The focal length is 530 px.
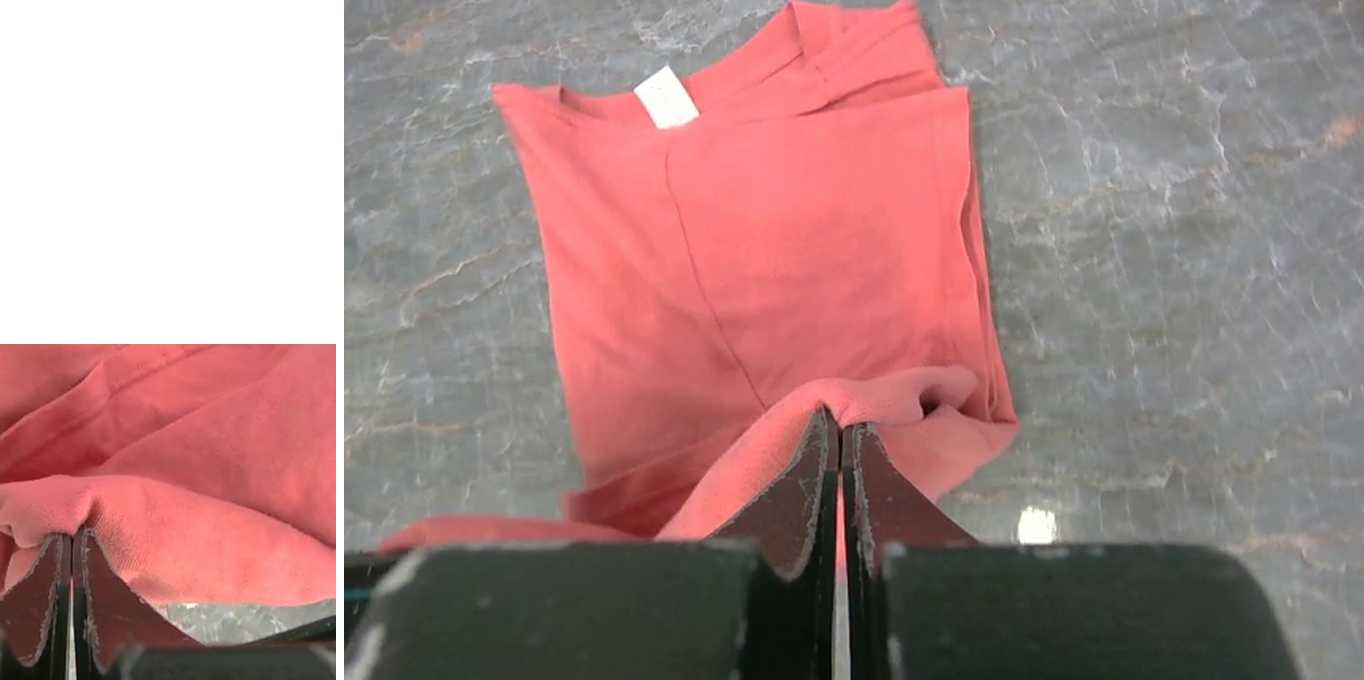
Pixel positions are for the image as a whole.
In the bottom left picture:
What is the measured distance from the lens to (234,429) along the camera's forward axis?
0.202 m

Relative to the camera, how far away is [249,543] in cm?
16.5

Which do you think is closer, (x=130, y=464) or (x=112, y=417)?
(x=130, y=464)

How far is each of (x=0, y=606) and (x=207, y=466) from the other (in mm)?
128

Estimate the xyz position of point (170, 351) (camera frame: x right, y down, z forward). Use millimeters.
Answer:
(1, -87, 285)

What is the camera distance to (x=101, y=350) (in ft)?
0.900

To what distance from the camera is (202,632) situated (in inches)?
14.03

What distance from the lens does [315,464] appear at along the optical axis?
0.185 metres

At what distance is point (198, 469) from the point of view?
207mm

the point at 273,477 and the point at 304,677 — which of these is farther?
the point at 273,477

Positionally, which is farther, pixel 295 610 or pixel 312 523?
pixel 295 610

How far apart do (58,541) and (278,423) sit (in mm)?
100

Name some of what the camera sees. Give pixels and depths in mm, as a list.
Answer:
- salmon-pink cotton short-sleeved t-shirt [179, 355]: 287 mm

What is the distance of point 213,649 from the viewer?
3.5 centimetres

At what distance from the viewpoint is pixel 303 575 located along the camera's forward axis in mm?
176

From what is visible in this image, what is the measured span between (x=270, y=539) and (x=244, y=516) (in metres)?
0.011

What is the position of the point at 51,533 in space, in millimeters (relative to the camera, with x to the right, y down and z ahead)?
(-31, 6, 138)
